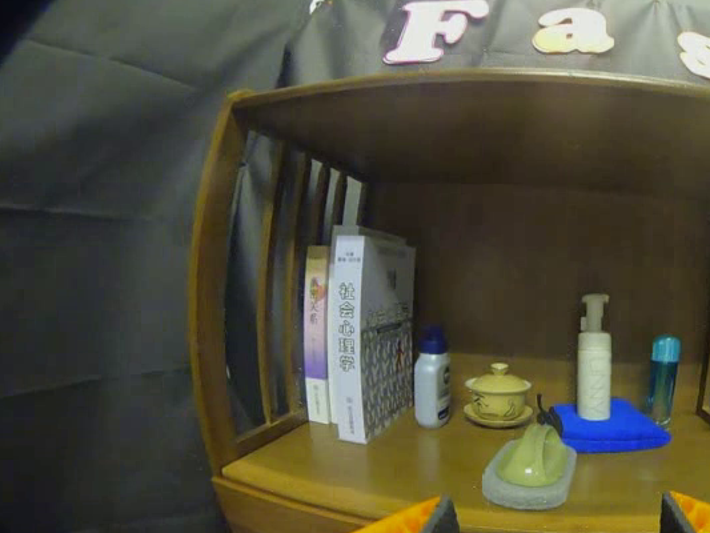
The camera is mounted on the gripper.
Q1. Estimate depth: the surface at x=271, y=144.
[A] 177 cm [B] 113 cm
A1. [B] 113 cm

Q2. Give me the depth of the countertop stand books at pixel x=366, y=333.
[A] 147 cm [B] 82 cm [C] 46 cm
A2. [C] 46 cm

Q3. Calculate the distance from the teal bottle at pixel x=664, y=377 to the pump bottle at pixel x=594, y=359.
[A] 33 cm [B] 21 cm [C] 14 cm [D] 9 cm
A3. [D] 9 cm

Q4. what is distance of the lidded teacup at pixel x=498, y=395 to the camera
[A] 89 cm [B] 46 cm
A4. [B] 46 cm

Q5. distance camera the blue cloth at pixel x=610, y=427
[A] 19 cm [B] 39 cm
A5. [B] 39 cm

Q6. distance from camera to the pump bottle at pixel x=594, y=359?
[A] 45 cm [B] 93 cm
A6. [A] 45 cm

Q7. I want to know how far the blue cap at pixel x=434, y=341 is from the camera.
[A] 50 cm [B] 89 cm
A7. [A] 50 cm

